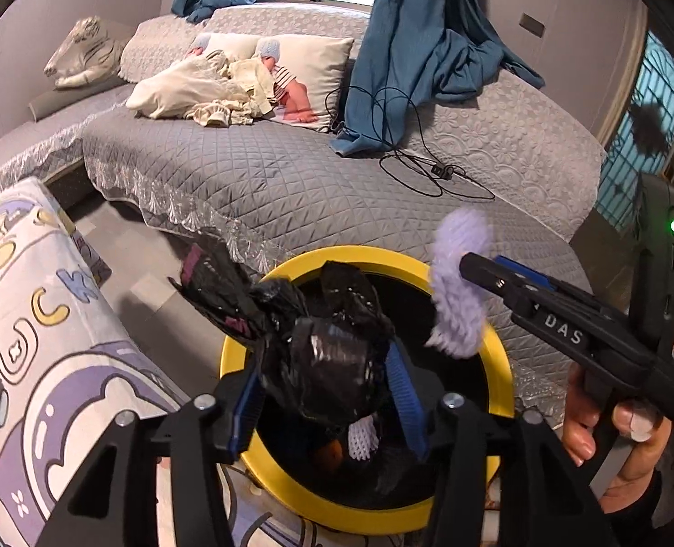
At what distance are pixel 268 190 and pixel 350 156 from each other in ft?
0.975

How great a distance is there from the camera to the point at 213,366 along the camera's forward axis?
670 millimetres

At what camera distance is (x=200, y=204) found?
0.593 m

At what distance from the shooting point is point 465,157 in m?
0.848

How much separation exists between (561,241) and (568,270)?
0.688 feet

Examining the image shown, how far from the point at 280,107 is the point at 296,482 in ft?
3.180

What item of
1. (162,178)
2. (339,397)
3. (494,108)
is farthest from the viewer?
(494,108)

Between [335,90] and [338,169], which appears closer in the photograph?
[338,169]

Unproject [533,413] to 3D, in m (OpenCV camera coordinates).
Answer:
(0.064, 0.044, 0.065)

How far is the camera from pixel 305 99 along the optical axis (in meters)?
0.787

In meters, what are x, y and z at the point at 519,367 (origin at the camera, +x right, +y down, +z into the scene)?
(0.412, 0.209, 0.510)

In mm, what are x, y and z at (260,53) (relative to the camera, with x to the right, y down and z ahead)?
(-277, -827, 779)

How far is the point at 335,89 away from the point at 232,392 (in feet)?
3.159

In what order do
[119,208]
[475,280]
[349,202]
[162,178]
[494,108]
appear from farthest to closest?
[119,208] > [494,108] > [162,178] > [349,202] > [475,280]

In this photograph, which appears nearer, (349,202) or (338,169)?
(349,202)

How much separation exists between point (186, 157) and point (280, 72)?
1.582 ft

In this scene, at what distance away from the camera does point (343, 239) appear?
526mm

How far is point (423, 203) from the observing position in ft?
2.069

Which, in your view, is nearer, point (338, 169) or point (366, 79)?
point (338, 169)

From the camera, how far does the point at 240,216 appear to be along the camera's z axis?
56.6cm

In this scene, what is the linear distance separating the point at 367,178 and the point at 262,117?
464mm

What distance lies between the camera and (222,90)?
28.02 inches

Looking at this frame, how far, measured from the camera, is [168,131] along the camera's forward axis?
0.624m
